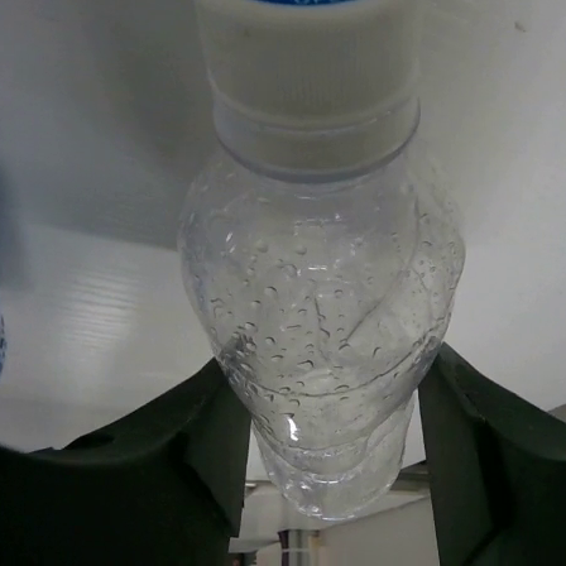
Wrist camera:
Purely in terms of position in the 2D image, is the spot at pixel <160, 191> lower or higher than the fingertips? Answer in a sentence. The spot at pixel <160, 191> is higher in the 2D image.
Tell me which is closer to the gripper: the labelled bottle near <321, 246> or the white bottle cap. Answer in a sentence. Comparing the labelled bottle near <321, 246> with the white bottle cap, the fingertips are nearer to the labelled bottle.
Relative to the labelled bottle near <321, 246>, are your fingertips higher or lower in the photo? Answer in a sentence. The fingertips are lower in the photo.
